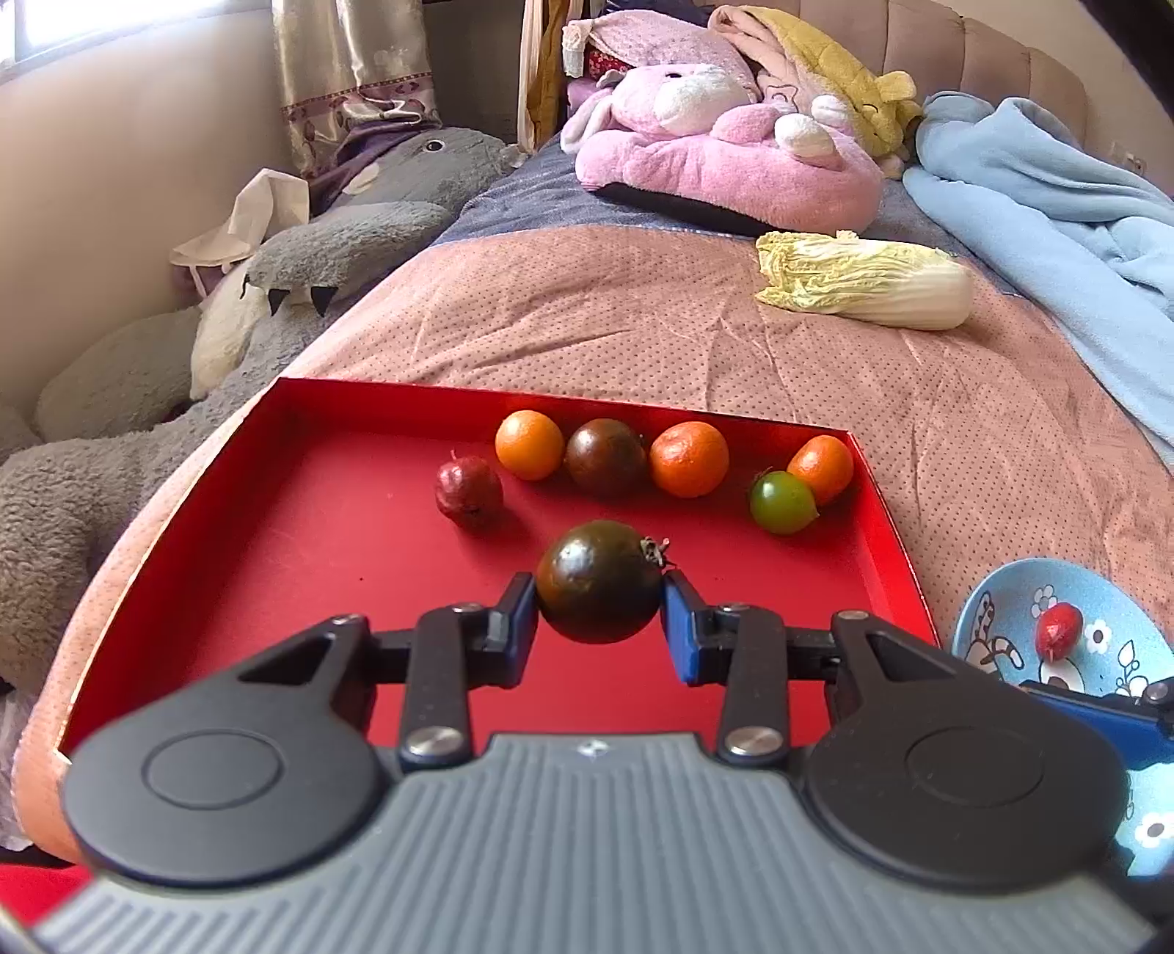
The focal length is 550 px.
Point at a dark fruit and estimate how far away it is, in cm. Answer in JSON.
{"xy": [601, 574], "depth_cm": 13.3}
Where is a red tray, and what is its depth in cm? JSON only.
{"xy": [312, 518], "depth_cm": 24.3}
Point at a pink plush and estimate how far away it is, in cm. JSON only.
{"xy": [679, 127], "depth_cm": 54.1}
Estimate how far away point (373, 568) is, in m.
0.23
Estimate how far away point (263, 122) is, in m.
1.01
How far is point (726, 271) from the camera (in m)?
0.47
